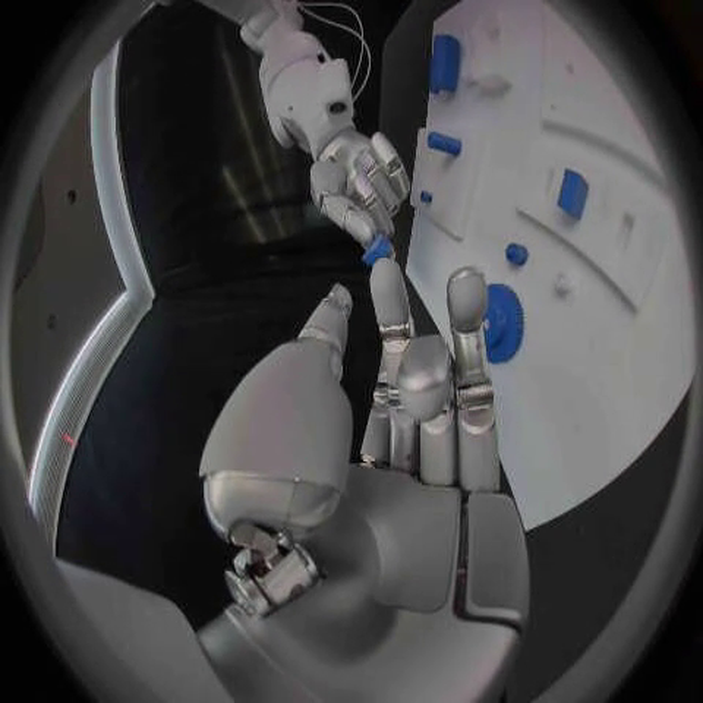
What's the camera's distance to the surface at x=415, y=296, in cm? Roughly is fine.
approx. 37 centimeters

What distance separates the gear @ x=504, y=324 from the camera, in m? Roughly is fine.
approx. 0.14 meters

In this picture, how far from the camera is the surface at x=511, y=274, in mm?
approx. 137 millimeters

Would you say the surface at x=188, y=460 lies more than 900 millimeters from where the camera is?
no

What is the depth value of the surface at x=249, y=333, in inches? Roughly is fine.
approx. 38 inches

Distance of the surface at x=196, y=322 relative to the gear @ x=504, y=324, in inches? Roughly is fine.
approx. 54 inches

